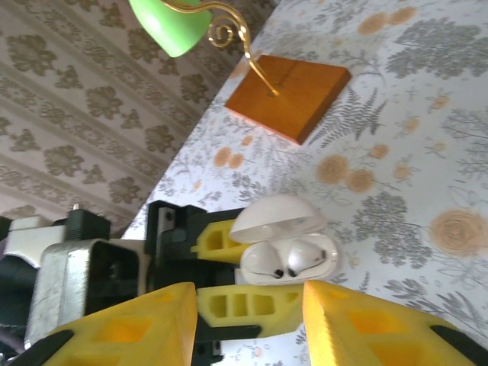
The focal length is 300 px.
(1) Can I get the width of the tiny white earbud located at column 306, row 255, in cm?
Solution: 1.3 centimetres
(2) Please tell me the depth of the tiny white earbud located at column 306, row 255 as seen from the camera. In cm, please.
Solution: 12.9 centimetres
